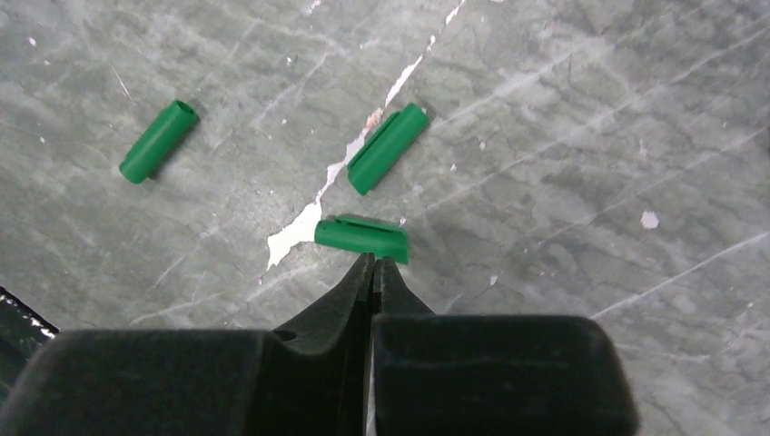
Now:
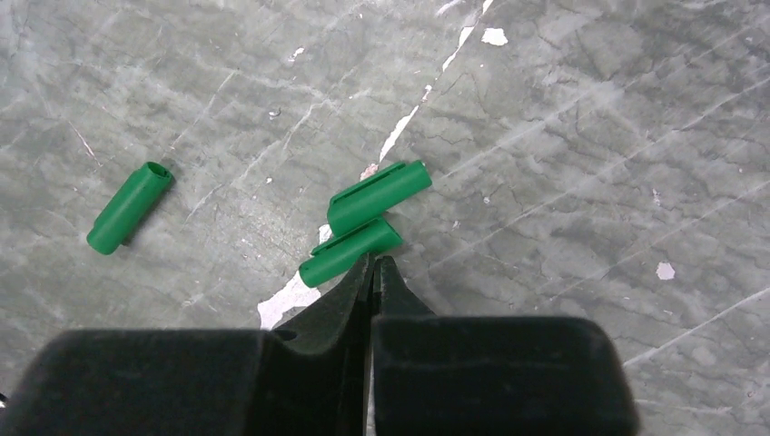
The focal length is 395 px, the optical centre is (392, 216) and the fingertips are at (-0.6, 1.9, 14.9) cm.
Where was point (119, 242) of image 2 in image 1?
[146, 174]
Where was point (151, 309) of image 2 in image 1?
[171, 239]
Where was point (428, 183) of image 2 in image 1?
[428, 128]
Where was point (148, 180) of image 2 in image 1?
[174, 119]
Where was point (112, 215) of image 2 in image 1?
[141, 150]
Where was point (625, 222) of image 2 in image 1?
[612, 171]
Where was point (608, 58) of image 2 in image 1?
[601, 14]
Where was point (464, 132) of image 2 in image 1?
[464, 81]
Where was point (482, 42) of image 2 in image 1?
out of view
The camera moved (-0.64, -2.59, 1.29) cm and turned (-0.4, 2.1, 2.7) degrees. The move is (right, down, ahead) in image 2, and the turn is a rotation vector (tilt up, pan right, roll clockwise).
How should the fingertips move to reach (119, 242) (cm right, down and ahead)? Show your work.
Same point in image 1: (146, 174)
Lens distortion: small
With the camera's turn undone = (146, 174) rotated by (0.4, -2.1, -2.7) degrees = (123, 182)
Disparity in y = 182 - 242 = -60 px
Pixels from centre = 182 - 216 = -34 px
Depth = (focal length * move down - pixels from centre * move ahead) / disparity = (395 * (-2.59) - (-34) * 1.29) / (-60) = (-1023.05 - (-43.86)) / (-60) = -979.19 / (-60) = 16.3 cm
Right of the camera = (x - centre x) * depth / focal length = (119 - 392) * 16.3 / 395 = -11.3 cm
Down from the camera = (y - centre y) * depth / focal length = (242 - 216) * 16.3 / 395 = 1.1 cm
From the fingertips = (right, down, depth) - fingertips = (-11.3, 1.1, 16.3) - (-0.6, 1.9, 14.9) = (-10.7, -0.8, 1.4) cm
Between the fingers? no
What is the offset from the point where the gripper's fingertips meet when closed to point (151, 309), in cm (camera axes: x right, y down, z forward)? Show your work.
Same point in image 1: (171, 239)
Lens distortion: small
With the camera's turn undone = (171, 239) rotated by (0.4, -2.1, -2.7) degrees = (153, 248)
Disparity in y = 248 - 309 = -61 px
Pixels from centre = 248 - 216 = 32 px
Depth = (focal length * move down - pixels from centre * move ahead) / disparity = (395 * (-2.59) - 32 * 1.29) / (-61) = (-1023.05 - 41.28) / (-61) = -1064.33 / (-61) = 17.4 cm
Right of the camera = (x - centre x) * depth / focal length = (151 - 392) * 17.4 / 395 = -10.6 cm
Down from the camera = (y - centre y) * depth / focal length = (309 - 216) * 17.4 / 395 = 4.1 cm
From the fingertips = (right, down, depth) - fingertips = (-10.6, 4.1, 17.4) - (-0.6, 1.9, 14.9) = (-10.0, 2.2, 2.5) cm
Between the fingers? no
